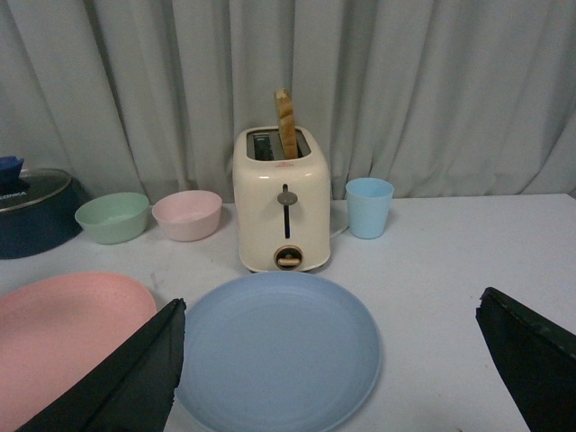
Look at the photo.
Given the pot lid and the spot at pixel (514,191), return the one farther from the camera. Return JSON. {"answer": "spot at pixel (514,191)"}
In the actual world, the spot at pixel (306,413) is how far from the spot at pixel (510,176), in centimetres? A rough figure will do. Return JSON. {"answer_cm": 61}
